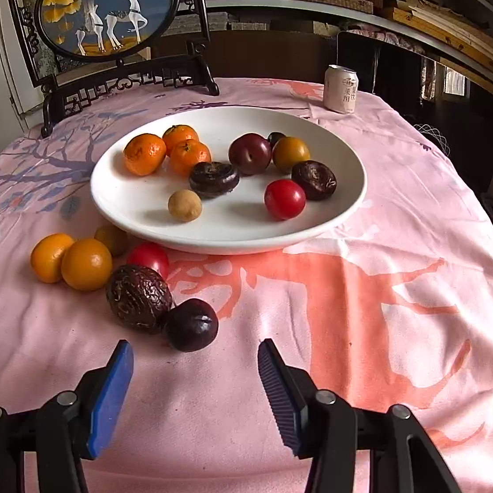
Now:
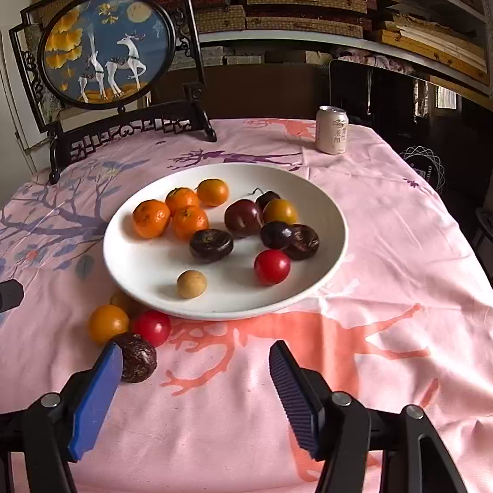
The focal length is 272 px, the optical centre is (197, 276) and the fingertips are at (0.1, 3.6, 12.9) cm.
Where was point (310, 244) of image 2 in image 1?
[327, 184]
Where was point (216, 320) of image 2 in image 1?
[219, 253]
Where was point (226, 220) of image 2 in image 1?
[231, 154]
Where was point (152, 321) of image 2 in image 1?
[140, 255]
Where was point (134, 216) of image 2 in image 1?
[125, 151]
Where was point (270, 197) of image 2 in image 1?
[280, 136]
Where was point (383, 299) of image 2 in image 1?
[406, 249]
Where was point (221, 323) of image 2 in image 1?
[225, 260]
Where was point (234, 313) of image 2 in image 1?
[241, 243]
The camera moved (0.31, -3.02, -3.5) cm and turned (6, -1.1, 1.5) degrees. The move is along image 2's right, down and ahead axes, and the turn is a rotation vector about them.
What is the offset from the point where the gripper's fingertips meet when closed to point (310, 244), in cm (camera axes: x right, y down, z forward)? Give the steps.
Same point in image 1: (327, 184)
Lens distortion: too large to triangulate
Estimated depth ≈ 23.6 cm
Right of the camera ≈ 10.5 cm
Down from the camera ≈ -3.0 cm
From the fingertips = (right, down, depth) − fingertips = (10.5, -3.0, 23.6) − (0.1, 3.6, 12.9) = (10.4, -6.6, 10.7) cm
Between the fingers? no
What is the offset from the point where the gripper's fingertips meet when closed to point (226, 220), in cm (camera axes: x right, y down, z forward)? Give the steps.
Same point in image 1: (231, 154)
Lens distortion: too large to triangulate
Estimated depth ≈ 27.4 cm
Right of the camera ≈ 3.0 cm
Down from the camera ≈ -5.8 cm
From the fingertips = (right, down, depth) − fingertips = (3.0, -5.8, 27.4) − (0.1, 3.6, 12.9) = (2.9, -9.4, 14.5) cm
Between the fingers? no
